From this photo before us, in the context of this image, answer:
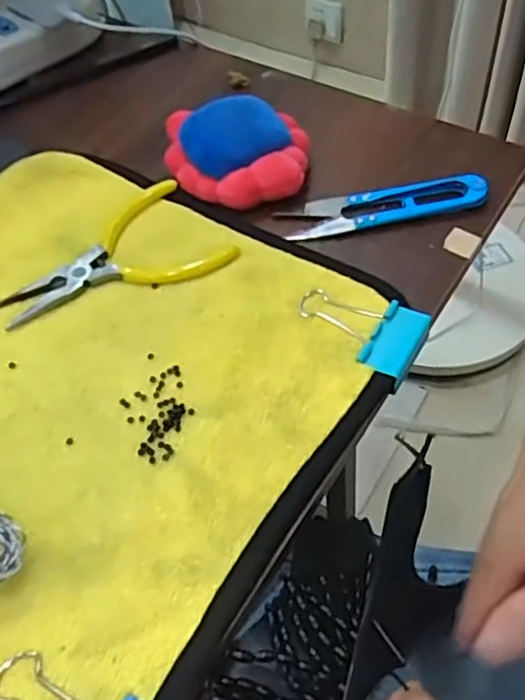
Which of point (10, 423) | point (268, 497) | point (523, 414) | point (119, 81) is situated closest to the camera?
point (268, 497)

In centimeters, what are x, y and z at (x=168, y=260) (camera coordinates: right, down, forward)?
(-4.9, -4.8, 35.2)

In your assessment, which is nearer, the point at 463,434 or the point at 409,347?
the point at 409,347

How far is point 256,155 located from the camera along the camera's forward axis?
0.371 meters

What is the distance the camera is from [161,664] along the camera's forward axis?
243mm

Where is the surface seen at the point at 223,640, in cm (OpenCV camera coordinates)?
(-1.3, 10.5, 24.9)

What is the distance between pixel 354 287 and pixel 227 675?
0.596 feet

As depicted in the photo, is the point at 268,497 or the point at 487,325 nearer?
the point at 268,497

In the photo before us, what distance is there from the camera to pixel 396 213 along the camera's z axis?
0.357 m

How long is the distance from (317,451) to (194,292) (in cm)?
11.0

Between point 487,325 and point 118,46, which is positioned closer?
point 118,46

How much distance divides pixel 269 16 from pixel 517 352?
0.958 meters

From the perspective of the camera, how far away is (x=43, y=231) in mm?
376

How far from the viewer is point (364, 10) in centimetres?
130.6

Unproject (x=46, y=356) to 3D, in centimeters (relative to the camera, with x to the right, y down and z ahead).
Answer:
(-10.1, 0.2, 32.7)

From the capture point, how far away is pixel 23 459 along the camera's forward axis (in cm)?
29.5

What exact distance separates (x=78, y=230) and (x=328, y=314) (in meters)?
0.152

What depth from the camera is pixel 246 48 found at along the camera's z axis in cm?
159.8

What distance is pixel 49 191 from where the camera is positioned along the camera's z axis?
39.1cm

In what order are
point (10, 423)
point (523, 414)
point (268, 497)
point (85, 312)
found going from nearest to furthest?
1. point (268, 497)
2. point (10, 423)
3. point (85, 312)
4. point (523, 414)

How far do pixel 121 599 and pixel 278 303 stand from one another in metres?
0.150

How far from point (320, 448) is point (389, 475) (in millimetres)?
599

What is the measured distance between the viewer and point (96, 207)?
1.258 feet
